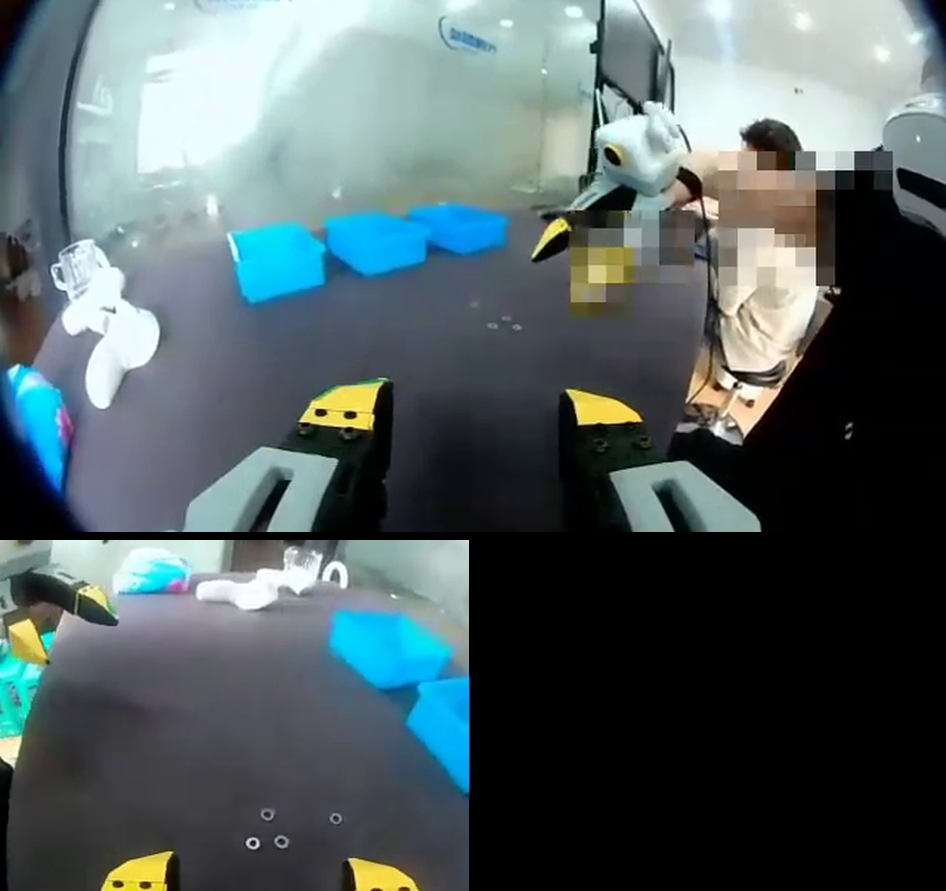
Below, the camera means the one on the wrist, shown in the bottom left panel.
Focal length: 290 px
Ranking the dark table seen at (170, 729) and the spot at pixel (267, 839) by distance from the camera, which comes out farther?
the dark table seen at (170, 729)
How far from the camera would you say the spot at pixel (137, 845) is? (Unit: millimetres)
168 millimetres
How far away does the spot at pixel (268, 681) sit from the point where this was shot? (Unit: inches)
12.3 inches
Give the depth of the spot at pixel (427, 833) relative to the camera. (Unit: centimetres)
18.3 centimetres
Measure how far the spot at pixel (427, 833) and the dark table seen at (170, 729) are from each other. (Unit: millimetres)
235 millimetres
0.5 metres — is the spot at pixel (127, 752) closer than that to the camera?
yes
